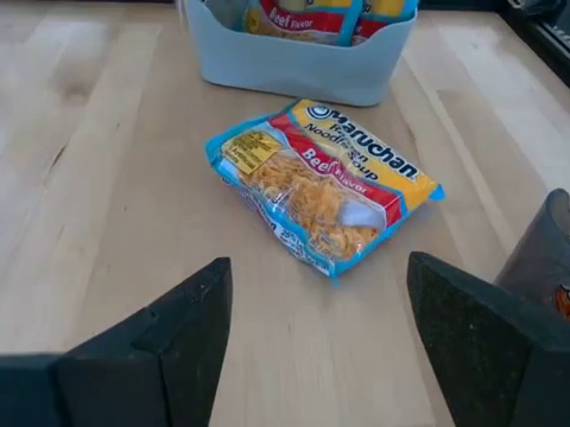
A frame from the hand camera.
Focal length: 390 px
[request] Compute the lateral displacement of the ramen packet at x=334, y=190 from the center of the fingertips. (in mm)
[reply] Lining my fingers up with the ramen packet at x=334, y=190 takes a sideways move of 25mm right.
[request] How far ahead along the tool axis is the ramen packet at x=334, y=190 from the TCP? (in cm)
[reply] The forward offset of the ramen packet at x=334, y=190 from the gripper's fingertips along the gripper's pointing direction is 14cm.
